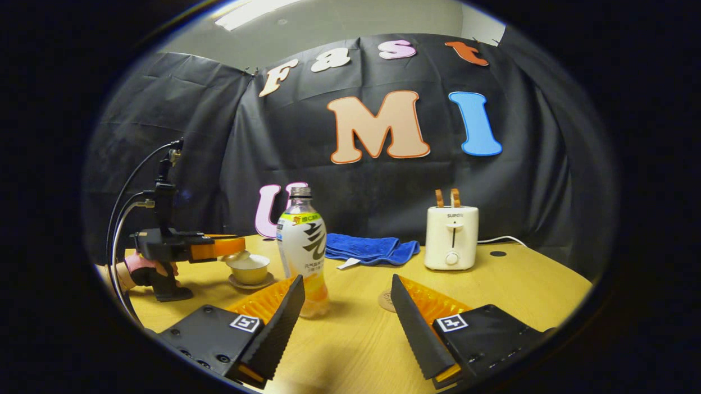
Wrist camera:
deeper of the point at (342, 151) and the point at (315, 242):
The point at (342, 151).
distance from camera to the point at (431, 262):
39 cm.
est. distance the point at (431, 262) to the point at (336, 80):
95 cm.
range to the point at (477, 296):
22 cm.
